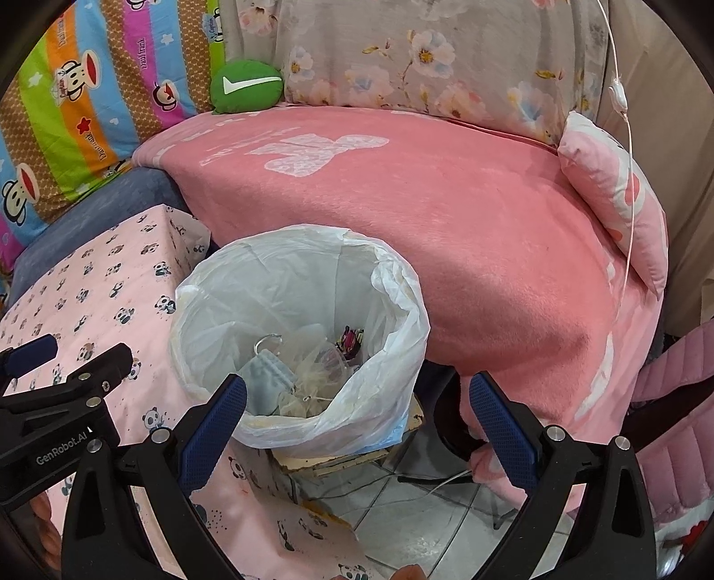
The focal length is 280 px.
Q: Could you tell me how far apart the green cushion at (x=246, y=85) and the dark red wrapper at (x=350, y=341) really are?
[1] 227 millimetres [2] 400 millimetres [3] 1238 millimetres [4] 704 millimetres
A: 3
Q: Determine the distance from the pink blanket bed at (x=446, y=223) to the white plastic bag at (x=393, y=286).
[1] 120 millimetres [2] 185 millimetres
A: 1
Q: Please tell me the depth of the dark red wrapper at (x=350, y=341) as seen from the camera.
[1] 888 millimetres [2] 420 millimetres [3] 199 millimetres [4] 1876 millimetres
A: 2
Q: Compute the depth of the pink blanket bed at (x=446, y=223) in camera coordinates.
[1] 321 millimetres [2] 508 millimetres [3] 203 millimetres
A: 1
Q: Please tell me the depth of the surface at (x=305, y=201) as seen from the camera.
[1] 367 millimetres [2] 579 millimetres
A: 1
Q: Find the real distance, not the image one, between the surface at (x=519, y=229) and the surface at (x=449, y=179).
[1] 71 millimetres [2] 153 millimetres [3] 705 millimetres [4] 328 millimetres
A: 2
